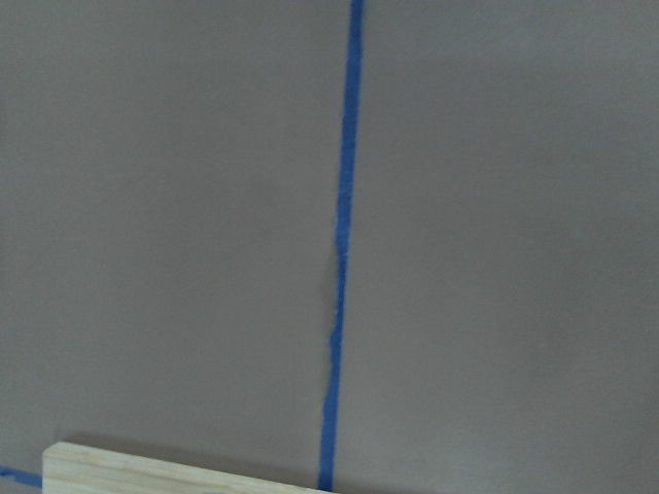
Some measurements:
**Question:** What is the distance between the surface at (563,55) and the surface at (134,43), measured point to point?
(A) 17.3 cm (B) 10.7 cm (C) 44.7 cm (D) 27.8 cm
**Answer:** (D)

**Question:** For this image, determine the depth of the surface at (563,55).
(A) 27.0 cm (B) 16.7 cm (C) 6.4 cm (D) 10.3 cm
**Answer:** (A)

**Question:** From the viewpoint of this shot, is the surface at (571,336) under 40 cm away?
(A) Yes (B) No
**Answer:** (A)

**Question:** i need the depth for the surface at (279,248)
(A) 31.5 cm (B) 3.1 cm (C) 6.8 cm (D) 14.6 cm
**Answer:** (A)

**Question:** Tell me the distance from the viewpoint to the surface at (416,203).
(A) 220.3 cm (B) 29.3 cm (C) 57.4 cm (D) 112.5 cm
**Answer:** (B)

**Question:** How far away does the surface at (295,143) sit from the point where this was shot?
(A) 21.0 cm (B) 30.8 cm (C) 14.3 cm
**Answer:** (B)

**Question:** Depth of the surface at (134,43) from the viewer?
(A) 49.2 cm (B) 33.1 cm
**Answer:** (B)

